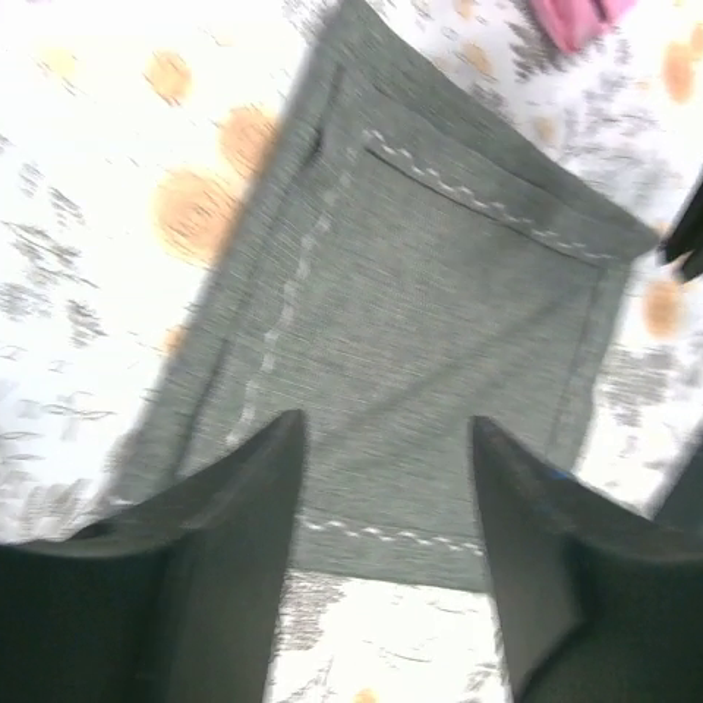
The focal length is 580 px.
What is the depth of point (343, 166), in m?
0.267
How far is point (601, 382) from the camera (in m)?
0.379
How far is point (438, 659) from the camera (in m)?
0.313
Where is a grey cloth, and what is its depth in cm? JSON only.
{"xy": [418, 279], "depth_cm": 28.9}
